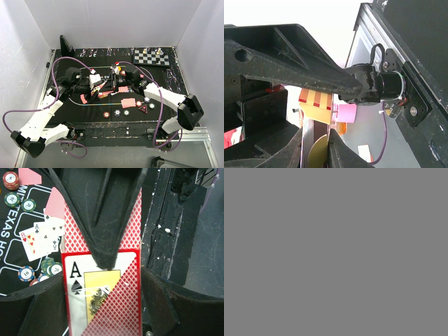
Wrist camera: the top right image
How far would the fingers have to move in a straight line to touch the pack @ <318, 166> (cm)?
4.0 centimeters
